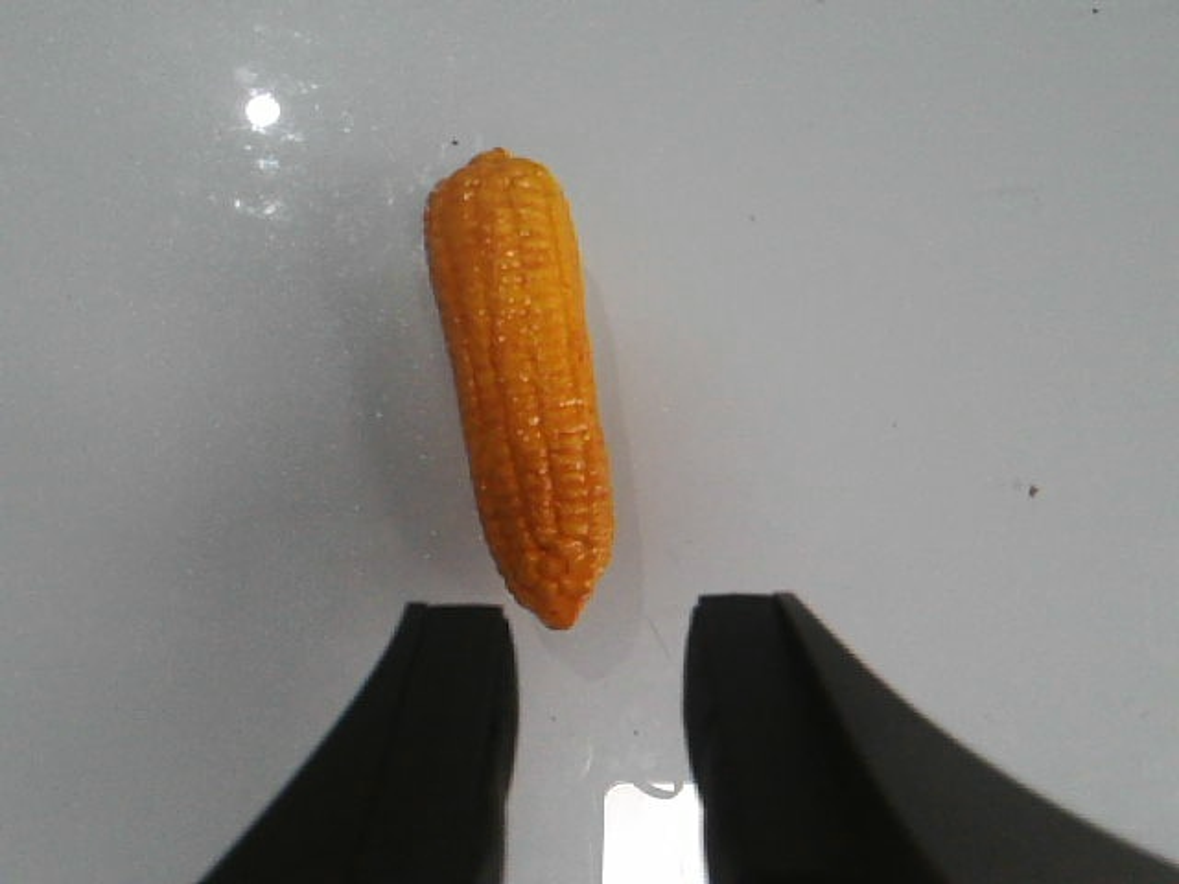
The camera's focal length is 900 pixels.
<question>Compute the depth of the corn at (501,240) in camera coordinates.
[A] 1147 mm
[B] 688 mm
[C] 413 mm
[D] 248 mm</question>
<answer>[D]</answer>
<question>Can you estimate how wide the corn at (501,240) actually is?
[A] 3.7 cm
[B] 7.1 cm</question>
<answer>[A]</answer>
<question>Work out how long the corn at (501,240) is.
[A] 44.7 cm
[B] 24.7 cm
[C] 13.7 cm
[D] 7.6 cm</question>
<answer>[C]</answer>
